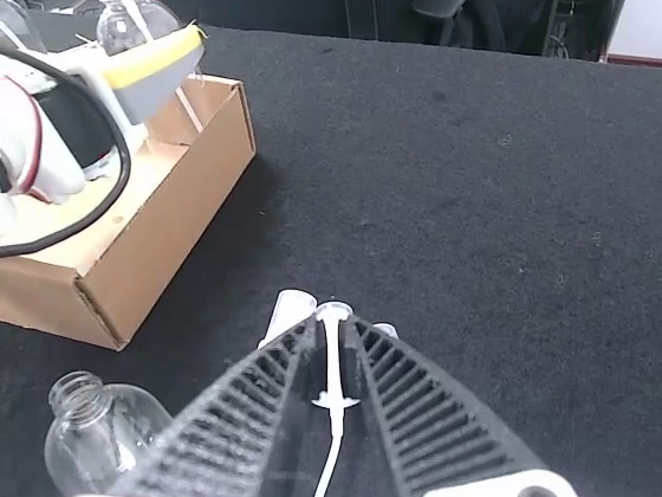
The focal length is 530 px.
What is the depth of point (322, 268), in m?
0.27
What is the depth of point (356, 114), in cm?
35.7
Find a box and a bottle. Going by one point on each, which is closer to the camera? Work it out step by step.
Box: pixel (90, 288), depth ≈ 21.2 cm
Bottle: pixel (106, 426), depth ≈ 18.4 cm
Compare the depths: 18.4 < 21.2
Closer to the camera: bottle
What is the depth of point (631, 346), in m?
0.23
